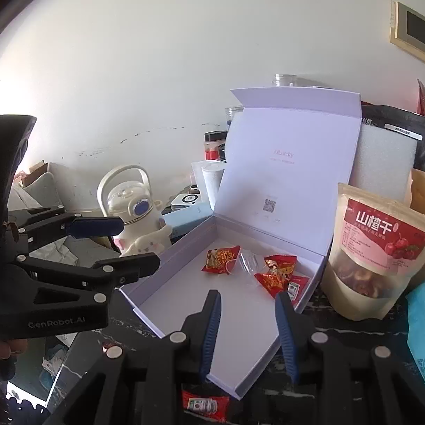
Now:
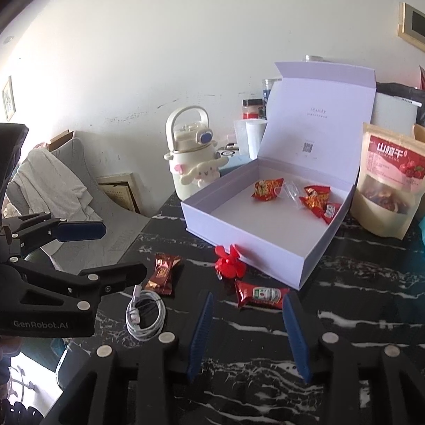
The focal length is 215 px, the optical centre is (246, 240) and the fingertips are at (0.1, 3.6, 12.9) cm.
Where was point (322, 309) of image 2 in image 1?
[263, 421]
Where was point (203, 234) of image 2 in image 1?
[146, 322]
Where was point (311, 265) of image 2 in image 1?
[258, 370]
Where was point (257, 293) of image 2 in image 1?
[192, 404]
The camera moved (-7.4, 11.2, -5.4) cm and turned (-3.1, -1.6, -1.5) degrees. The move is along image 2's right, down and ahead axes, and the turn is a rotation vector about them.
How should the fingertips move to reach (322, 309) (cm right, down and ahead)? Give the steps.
Match in image 1: (263, 421)
Lens distortion: too large to triangulate
Estimated depth ~ 24.3 cm
Right of the camera ~ 9.3 cm
Down from the camera ~ 8.5 cm
Offset = (right, down, depth) - fingertips = (9.3, 8.5, 24.3) - (0.1, 3.6, 12.9) = (9.2, 4.9, 11.4) cm
Between the fingers? no
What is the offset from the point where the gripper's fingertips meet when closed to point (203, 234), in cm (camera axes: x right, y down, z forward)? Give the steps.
Match in image 1: (146, 322)
Lens distortion: too large to triangulate
Estimated depth ~ 34.3 cm
Right of the camera = (x - centre x) * depth / focal length = (203 - 246) * 34.3 / 215 = -6.9 cm
Down from the camera = (y - centre y) * depth / focal length = (234 - 240) * 34.3 / 215 = -1.0 cm
Offset = (right, down, depth) - fingertips = (-6.9, -1.0, 34.3) - (0.1, 3.6, 12.9) = (-7.0, -4.6, 21.4) cm
Between the fingers? no
